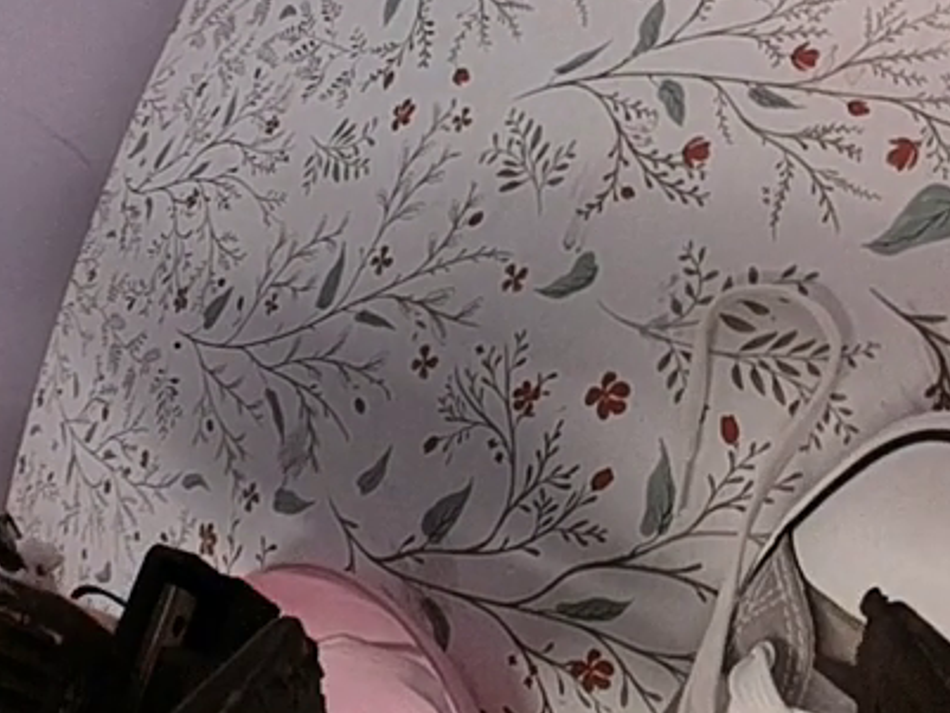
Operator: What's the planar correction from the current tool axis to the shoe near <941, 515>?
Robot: right by 3.2 inches / down by 1.6 inches
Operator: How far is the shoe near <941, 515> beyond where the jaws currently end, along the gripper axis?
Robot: 2.4 inches
